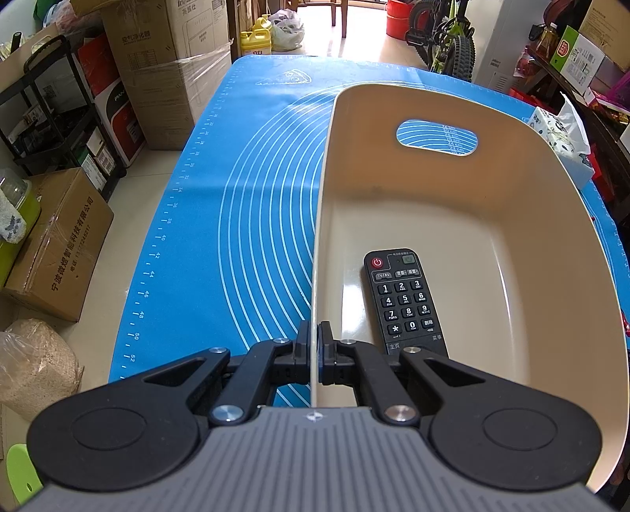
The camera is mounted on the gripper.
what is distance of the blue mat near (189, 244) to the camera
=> 25.7 cm.
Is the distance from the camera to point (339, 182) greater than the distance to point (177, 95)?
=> No.
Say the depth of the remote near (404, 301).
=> 21.8 cm.
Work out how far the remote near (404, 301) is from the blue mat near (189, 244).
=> 19.6 cm.
